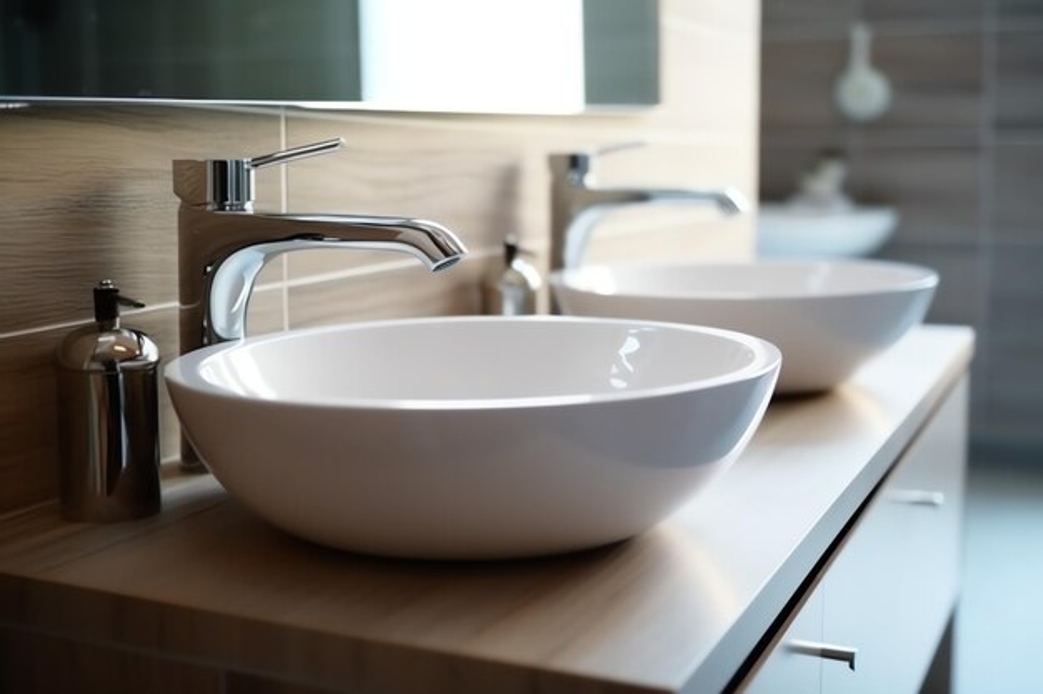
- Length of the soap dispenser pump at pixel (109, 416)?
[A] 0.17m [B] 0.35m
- A
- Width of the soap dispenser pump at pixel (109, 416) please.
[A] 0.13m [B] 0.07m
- B
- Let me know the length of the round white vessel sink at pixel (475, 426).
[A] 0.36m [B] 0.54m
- A
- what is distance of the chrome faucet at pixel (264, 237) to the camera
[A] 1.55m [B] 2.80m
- A
